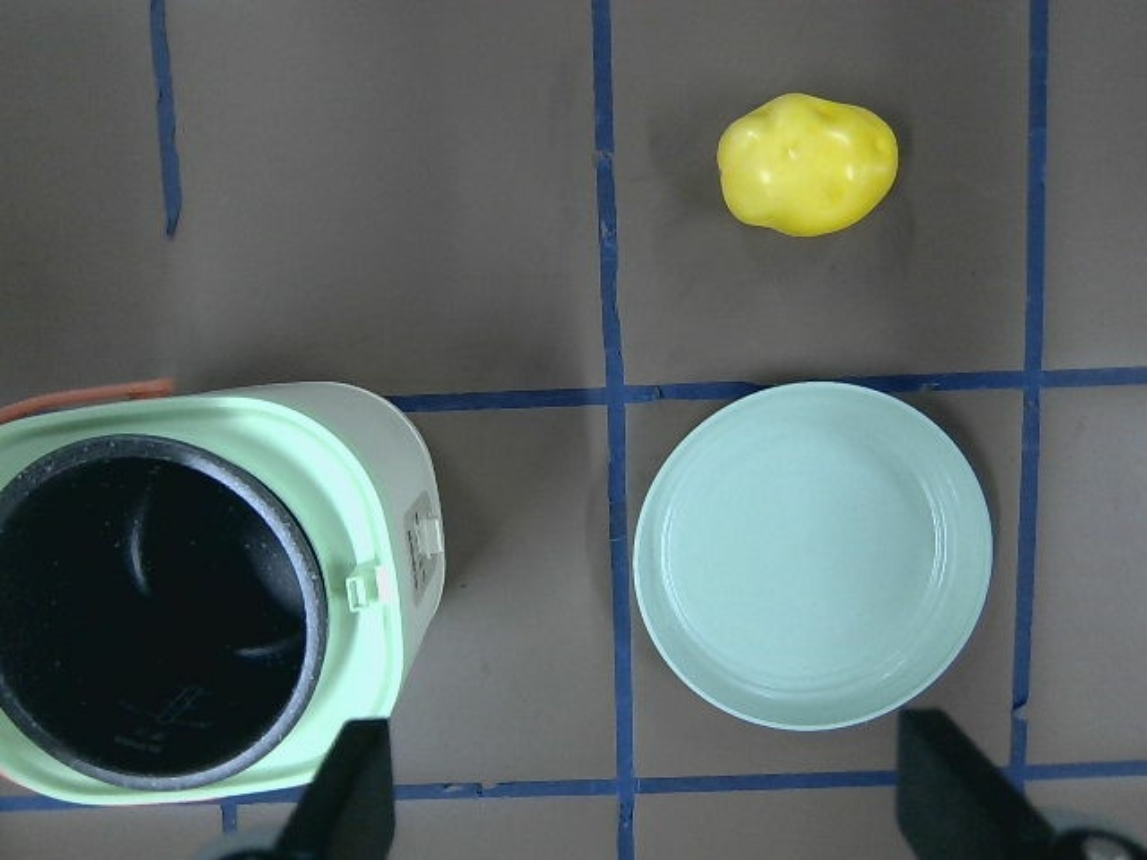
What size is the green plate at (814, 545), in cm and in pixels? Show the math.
Real size ~ 20.4 cm
Opposite edges: (635, 557), (991, 557)
Apparent size = 991 - 635 = 356 px
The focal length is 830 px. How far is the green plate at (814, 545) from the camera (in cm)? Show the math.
Distance from the camera = focal length * real size / apparent size = 830 * 20.4 / 356 = 47.6 cm
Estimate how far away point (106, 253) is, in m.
0.474
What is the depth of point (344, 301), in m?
0.476
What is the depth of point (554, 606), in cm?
49.8
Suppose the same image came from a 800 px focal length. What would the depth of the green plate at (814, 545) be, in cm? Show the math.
Distance from the camera = focal length * real size / apparent size = 800 * 20.4 / 356 = 45.8 cm
